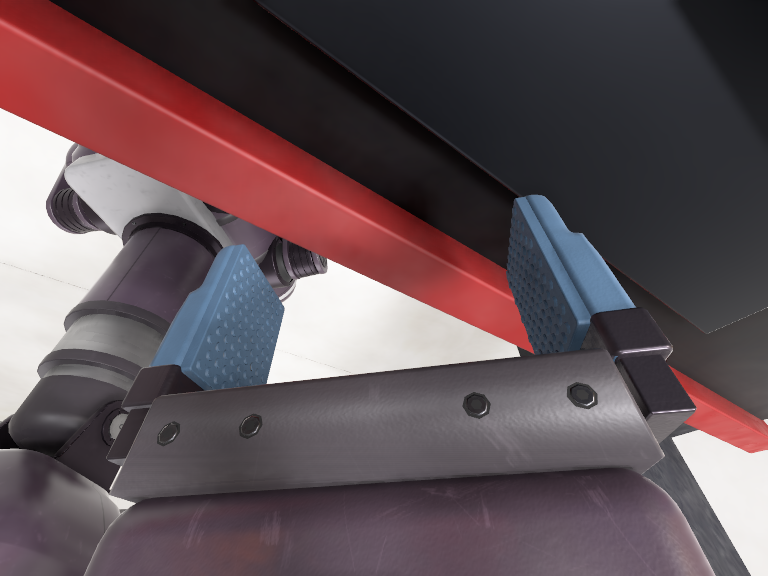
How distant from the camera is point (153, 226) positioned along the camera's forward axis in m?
0.62

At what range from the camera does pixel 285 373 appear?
223.7 cm

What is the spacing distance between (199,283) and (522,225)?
2.131ft

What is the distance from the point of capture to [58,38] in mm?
102

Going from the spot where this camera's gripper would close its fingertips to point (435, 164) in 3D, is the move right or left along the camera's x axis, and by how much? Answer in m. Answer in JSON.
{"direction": "right", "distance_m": 0.024}

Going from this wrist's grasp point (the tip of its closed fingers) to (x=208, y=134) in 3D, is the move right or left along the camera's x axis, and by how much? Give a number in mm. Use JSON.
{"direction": "left", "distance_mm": 60}

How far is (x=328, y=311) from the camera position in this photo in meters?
1.78

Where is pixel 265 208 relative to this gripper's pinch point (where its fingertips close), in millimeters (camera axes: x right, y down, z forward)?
(-48, -22, 7)

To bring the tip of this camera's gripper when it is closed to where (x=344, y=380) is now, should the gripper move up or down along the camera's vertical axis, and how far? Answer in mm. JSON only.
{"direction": "down", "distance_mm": 29}

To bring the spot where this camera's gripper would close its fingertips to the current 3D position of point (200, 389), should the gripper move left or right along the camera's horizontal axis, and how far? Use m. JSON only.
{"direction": "left", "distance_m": 0.051}

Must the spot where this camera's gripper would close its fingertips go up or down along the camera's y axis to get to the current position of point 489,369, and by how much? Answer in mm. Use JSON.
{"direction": "down", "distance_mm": 26}

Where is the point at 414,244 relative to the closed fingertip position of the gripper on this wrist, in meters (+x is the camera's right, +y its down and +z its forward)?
(0.014, -0.009, 0.023)

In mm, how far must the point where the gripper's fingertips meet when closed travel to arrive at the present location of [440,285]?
52

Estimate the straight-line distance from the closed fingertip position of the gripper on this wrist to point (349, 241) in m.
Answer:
0.03

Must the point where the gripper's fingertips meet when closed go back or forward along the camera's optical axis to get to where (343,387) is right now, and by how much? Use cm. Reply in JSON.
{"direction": "back", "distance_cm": 6.3}

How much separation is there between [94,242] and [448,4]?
1.82m

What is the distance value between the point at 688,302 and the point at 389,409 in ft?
0.74

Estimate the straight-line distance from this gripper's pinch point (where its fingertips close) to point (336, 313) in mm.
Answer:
1684

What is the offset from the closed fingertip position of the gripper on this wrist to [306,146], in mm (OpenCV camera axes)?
(-33, -50, 14)

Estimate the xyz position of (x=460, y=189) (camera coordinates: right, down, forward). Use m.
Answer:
(0.036, -0.047, 0.161)
